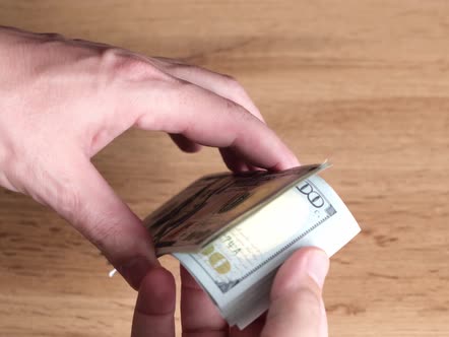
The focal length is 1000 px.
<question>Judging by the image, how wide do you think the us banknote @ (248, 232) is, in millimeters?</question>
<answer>76 mm.</answer>
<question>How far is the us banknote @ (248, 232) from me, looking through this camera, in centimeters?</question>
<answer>39.8 cm.</answer>
